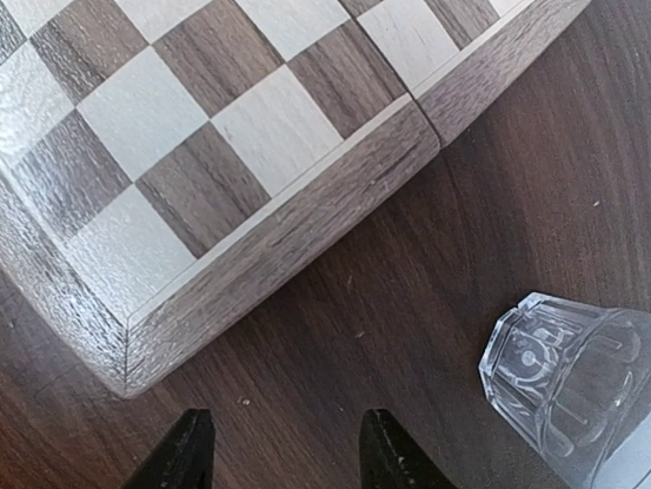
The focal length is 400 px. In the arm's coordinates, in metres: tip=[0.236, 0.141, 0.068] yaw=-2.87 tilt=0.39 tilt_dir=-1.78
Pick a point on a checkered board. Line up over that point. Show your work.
Checkered board: pixel (152, 85)
Where the gripper would land: (257, 345)
Error right in the picture ~ -0.033 m
Error up in the picture ~ 0.093 m
Picture right, in the arm's axes = (cos(yaw), sin(yaw)) = (cos(-2.87), sin(-2.87)) = (-0.963, -0.268)
Picture up, in the arm's axes = (-sin(yaw), cos(yaw)) = (0.268, -0.963)
Move = error right * picture right + error up * picture up = -0.033 * (-0.963, -0.268) + 0.093 * (0.268, -0.963) = (0.057, -0.081) m
New position = tip + move = (0.236, 0.141) + (0.057, -0.081) = (0.293, 0.060) m
Length of the move = sqrt(0.057**2 + (-0.081)**2) = 0.099 m
Lined up before the move (within 0.02 m)? 0.099 >= 0.02, so no
